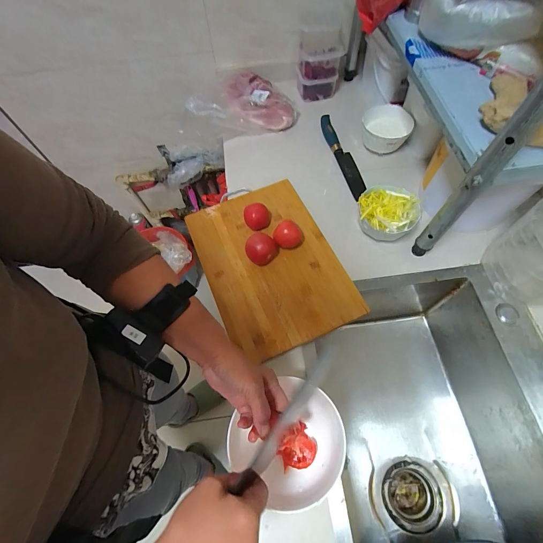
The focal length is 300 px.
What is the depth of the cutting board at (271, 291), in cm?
57.1
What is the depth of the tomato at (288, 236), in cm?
55.9
